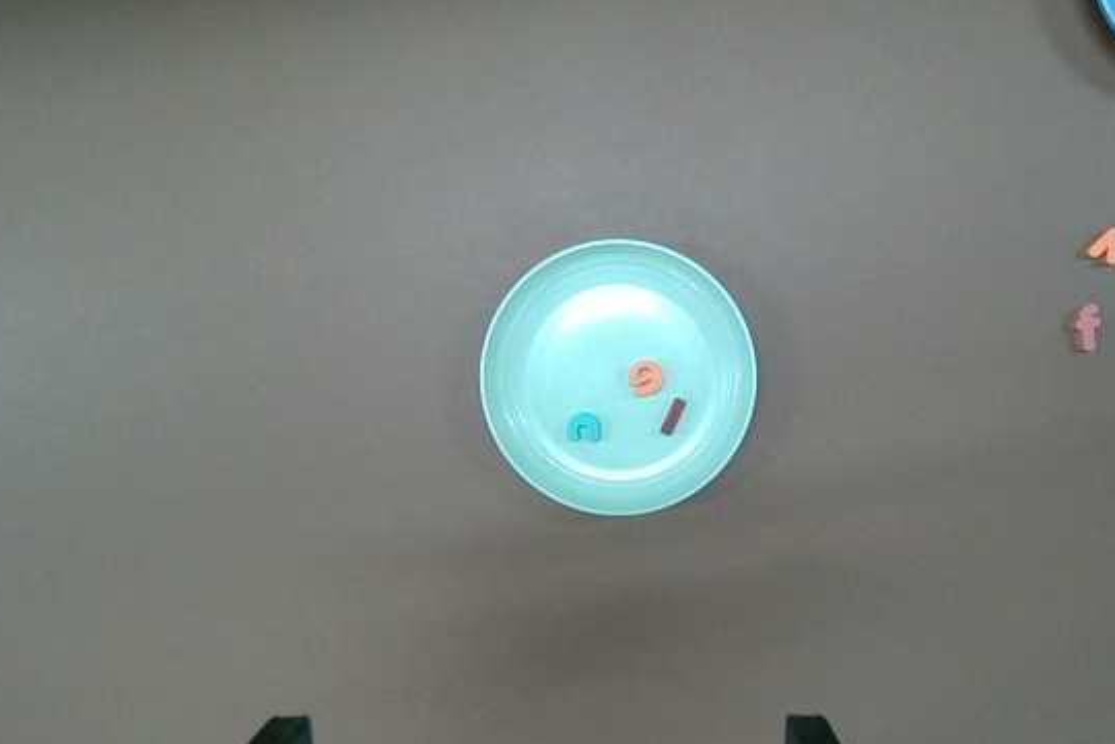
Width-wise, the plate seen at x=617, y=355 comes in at 19.7 cm.
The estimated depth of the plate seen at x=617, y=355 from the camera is 58.8 cm.
